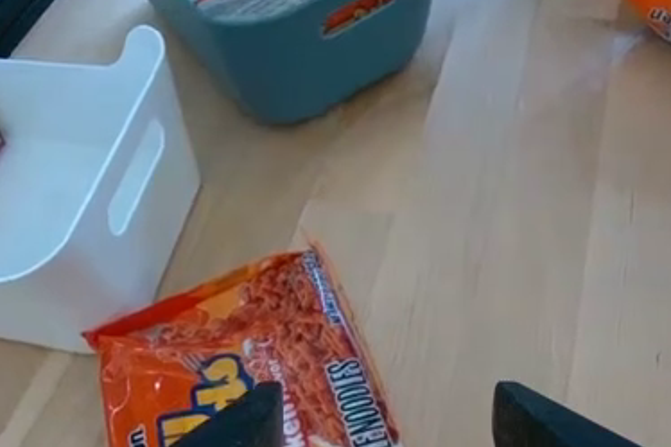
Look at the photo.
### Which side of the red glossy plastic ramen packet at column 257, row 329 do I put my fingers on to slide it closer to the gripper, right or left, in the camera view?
Left

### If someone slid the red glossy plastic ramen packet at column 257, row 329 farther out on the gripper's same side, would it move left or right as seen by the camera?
Left

